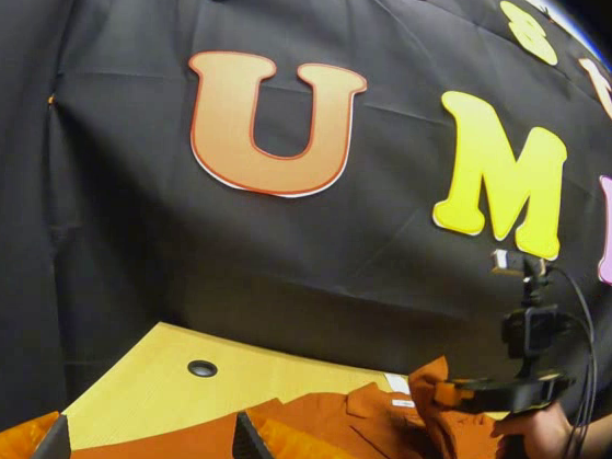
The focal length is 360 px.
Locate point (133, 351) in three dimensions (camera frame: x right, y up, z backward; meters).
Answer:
(-0.299, -0.249, -0.533)

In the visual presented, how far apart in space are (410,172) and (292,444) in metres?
0.60

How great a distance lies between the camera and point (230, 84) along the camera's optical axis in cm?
59.3

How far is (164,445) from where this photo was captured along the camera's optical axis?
31.9cm

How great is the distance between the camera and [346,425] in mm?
483

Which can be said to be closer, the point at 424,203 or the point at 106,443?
the point at 106,443

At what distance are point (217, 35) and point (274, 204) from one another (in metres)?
0.40

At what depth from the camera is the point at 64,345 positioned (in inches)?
22.31

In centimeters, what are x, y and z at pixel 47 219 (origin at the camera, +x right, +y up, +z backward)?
(-48.0, 3.6, -53.2)

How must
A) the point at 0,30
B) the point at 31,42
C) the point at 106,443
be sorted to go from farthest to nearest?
1. the point at 31,42
2. the point at 0,30
3. the point at 106,443

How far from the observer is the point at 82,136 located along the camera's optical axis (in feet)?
1.79

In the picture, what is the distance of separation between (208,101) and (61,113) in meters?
0.29

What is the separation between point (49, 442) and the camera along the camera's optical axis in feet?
0.24

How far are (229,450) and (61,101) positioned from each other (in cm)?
73.9

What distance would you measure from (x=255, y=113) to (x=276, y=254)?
288mm

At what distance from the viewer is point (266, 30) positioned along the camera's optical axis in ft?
1.97

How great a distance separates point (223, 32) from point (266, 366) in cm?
74.5

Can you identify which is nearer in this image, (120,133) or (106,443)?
(106,443)

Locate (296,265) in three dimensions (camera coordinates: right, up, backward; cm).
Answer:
(-1.7, -7.2, -62.4)

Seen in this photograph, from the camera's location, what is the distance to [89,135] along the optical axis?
0.55 m

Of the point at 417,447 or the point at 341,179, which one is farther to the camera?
the point at 341,179

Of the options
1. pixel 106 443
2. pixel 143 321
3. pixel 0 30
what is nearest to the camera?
pixel 106 443

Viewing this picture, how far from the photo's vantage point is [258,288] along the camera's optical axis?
0.64 meters
